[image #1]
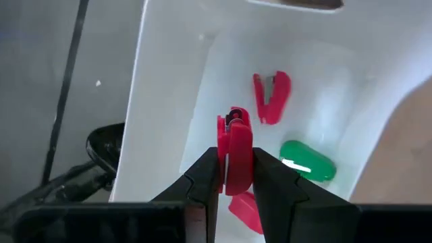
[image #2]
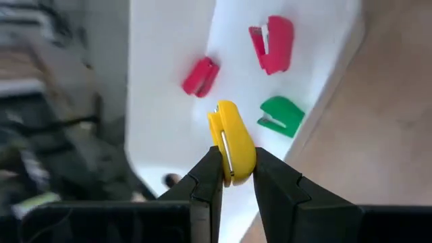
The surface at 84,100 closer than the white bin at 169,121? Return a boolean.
false
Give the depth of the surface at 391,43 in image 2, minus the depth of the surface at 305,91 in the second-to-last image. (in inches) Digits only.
-1.6
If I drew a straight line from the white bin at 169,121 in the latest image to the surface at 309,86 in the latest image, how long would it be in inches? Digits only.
5.5
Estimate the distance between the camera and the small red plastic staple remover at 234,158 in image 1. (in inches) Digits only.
3.5
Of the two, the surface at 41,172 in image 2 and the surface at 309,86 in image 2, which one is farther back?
surface at 41,172 in image 2
